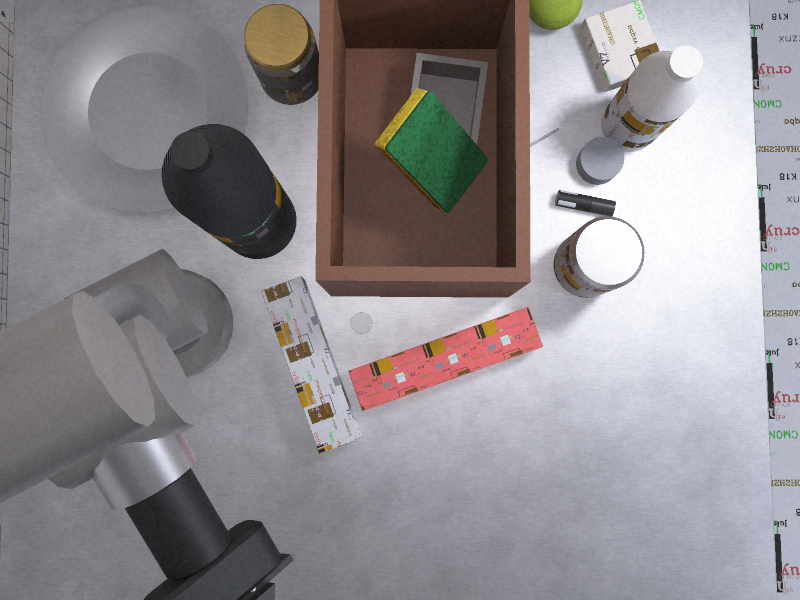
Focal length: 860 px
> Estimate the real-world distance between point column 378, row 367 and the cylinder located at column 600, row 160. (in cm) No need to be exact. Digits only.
34
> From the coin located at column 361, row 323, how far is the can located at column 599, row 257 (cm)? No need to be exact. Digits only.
27
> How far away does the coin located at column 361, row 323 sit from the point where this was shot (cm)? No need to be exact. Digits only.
96
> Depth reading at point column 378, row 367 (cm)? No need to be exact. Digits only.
92
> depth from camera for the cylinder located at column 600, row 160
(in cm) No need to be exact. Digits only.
95
